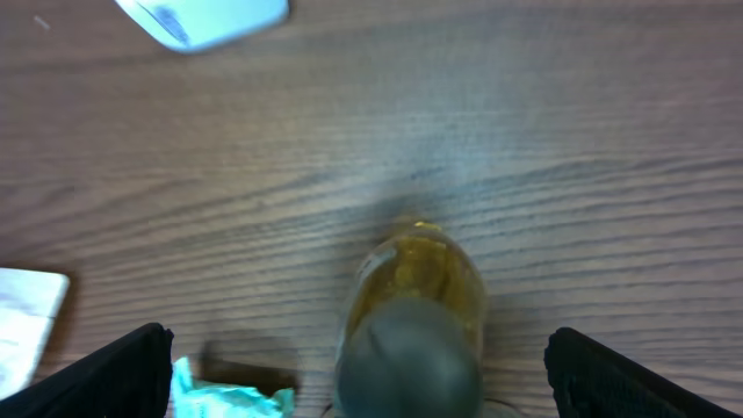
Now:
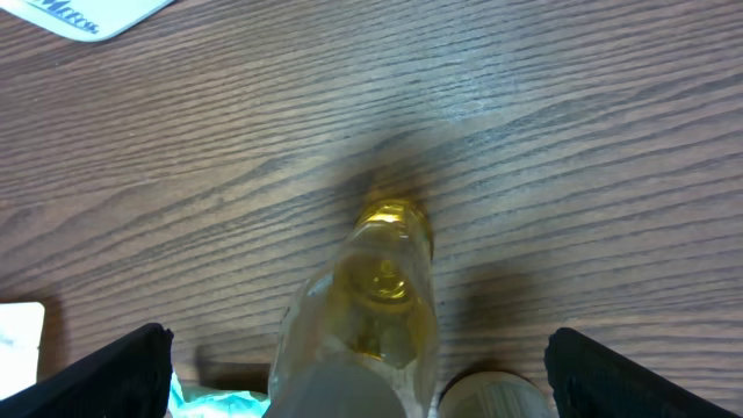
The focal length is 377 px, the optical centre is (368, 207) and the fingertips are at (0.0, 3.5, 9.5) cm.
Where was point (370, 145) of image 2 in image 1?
[406, 174]
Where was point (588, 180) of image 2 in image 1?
[591, 232]
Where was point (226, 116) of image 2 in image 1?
[282, 131]
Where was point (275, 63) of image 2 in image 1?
[334, 93]
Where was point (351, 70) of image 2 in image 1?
[398, 109]
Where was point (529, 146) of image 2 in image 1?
[544, 195]
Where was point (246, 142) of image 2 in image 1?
[295, 155]
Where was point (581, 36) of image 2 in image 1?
[595, 111]
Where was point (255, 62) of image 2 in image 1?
[317, 89]
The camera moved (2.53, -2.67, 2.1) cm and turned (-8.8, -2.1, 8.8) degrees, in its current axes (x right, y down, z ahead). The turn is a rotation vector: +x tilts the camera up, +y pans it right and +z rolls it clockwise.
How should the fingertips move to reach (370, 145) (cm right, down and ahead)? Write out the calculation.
In image 1: (406, 174)
Lens distortion: small
Corrected for the turn = (406, 174) rotated by (8.8, 2.1, -8.8) degrees = (411, 108)
Disparity in x = 411 − 370 = 41 px
Pixels from centre = 411 − 368 = 43 px
Depth = (focal length × move right − pixels from centre × move ahead) / disparity = (377 × 2.53 − 43 × 2.1) / 41 = (953.81 − 90.3) / 41 = 863.51 / 41 = 21.1 cm
Right of the camera = (x − centre x) × depth / focal length = (370 − 368) × 21.1 / 377 = 0.1 cm
Down from the camera = (y − centre y) × depth / focal length = (145 − 207) × 21.1 / 377 = -3.5 cm
From the fingertips = (right, down, depth) − fingertips = (0.1, -3.5, 21.1) − (0.0, 3.5, 9.5) = (0.1, -7.0, 11.6) cm
Between the fingers? no
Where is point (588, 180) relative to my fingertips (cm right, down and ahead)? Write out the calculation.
In image 1: (591, 232)
Lens distortion: small
Corrected for the turn = (591, 232) rotated by (8.8, 2.1, -8.8) degrees = (609, 137)
Disparity in y = 137 − 180 = -43 px
Pixels from centre = 137 − 207 = -70 px
Depth = (focal length × move down − pixels from centre × move ahead) / disparity = (377 × (-2.67) − (-70) × 2.1) / (-43) = (-1006.59 − (-147)) / (-43) = -859.59 / (-43) = 20.0 cm
Right of the camera = (x − centre x) × depth / focal length = (588 − 368) × 20.0 / 377 = 11.7 cm
Down from the camera = (y − centre y) × depth / focal length = (180 − 207) × 20.0 / 377 = -1.4 cm
From the fingertips = (right, down, depth) − fingertips = (11.7, -1.4, 20.0) − (0.0, 3.5, 9.5) = (11.7, -4.9, 10.5) cm
Between the fingers? no
